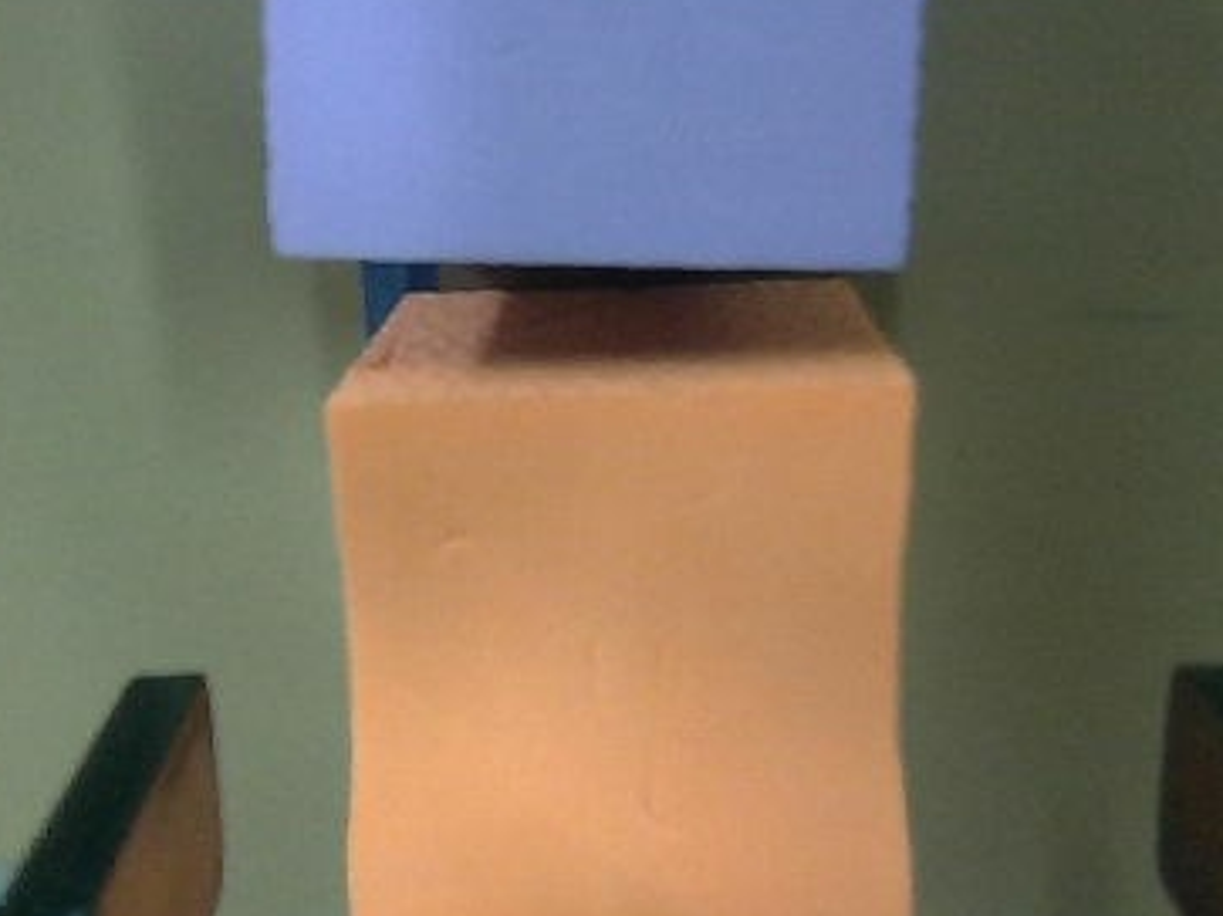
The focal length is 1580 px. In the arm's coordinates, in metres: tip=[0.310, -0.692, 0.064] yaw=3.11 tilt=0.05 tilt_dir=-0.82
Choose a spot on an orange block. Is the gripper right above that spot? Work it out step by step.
Orange block: at (619, 637)
Spot straight below the gripper: (688, 709)
Offset right in the picture ≈ -0.006 m
Offset up in the picture ≈ 0.009 m
Picture right, in the arm's axes = (cos(yaw), sin(yaw)) = (cos(3.11), sin(3.11)) = (-1.000, 0.032)
Picture up, in the arm's axes = (-sin(yaw), cos(yaw)) = (-0.032, -1.000)
Move = offset right × picture right + offset up × picture up = -0.006 × (-1.000, 0.032) + 0.009 × (-0.032, -1.000) = (0.006, -0.009) m
Target = tip + move = (0.310, -0.692) + (0.006, -0.009) = (0.316, -0.701) m
Distance to move = √(0.006² + (-0.009)²) = 0.011 m
Lined up (within 0.02 m)? 0.011 < 0.02, so yes
